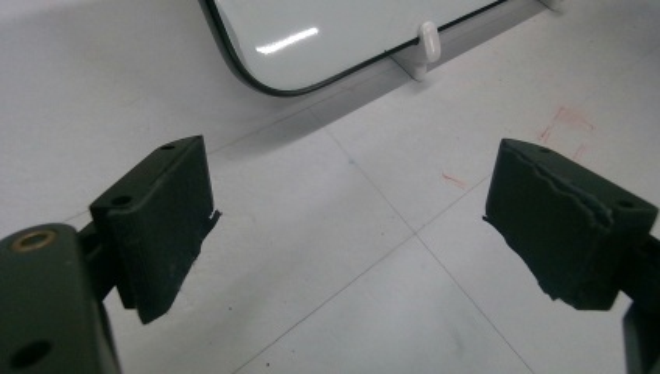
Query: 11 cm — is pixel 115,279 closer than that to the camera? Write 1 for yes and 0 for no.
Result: 1
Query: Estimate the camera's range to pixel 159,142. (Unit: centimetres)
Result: roughly 17.1 cm
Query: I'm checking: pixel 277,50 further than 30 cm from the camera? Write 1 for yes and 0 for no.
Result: 0
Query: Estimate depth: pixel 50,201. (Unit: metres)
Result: roughly 0.149 m
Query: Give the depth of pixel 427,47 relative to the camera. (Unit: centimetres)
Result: roughly 19.8 cm
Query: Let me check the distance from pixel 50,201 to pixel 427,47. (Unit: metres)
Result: roughly 0.208 m
